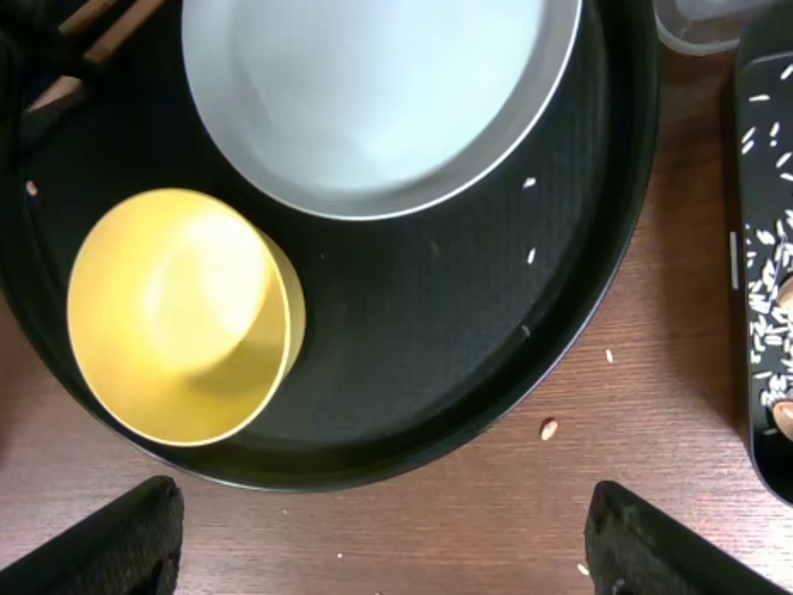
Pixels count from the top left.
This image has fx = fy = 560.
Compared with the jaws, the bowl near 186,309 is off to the left.
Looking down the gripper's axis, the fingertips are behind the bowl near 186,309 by 8.0 inches.
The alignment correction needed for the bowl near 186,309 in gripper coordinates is 4.2 inches to the left and 2.2 inches down.
